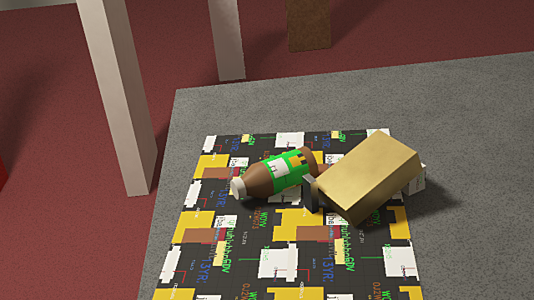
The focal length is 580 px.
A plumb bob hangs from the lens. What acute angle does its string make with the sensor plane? 31°
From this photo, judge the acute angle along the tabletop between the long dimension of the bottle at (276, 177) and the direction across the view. 27°
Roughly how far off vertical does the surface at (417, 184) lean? 0°
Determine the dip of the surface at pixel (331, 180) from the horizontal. 20°
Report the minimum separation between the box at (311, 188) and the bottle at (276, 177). 3 cm
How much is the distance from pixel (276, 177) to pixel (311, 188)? 6 cm
